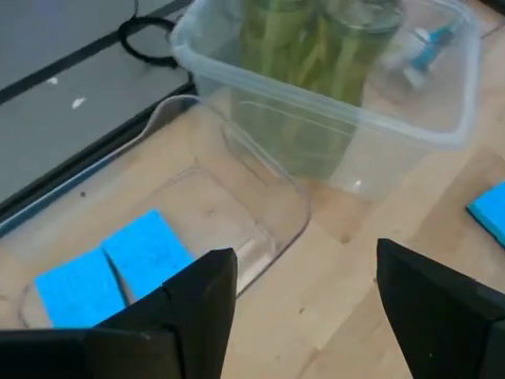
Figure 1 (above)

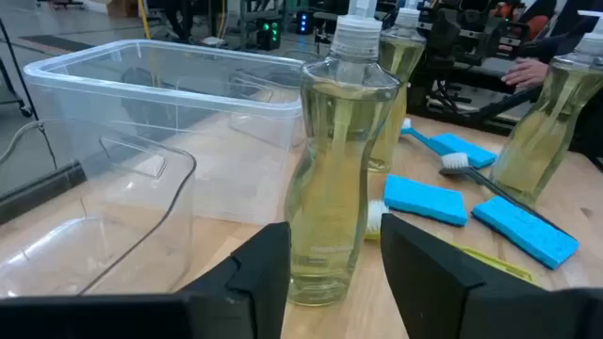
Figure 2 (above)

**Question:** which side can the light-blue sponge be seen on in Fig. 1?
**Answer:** right

